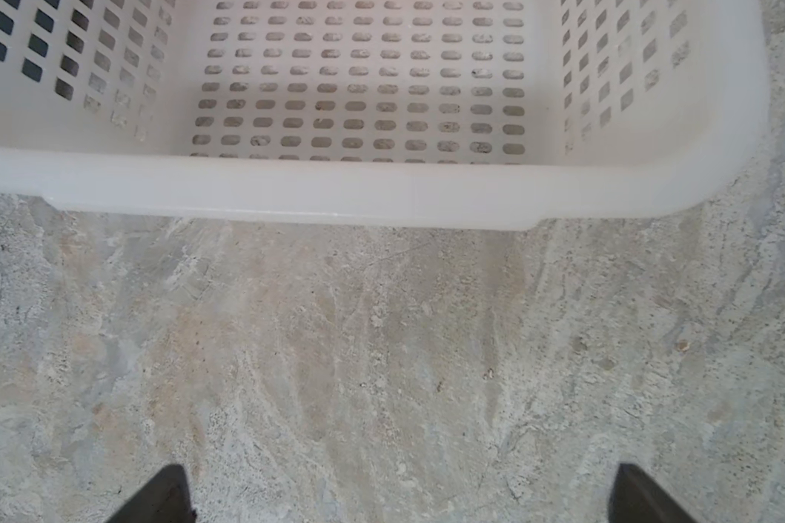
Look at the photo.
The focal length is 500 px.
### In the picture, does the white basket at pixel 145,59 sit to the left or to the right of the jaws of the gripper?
Left

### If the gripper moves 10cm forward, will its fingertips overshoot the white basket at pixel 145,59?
No

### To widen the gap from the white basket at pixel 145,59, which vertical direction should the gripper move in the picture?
Down

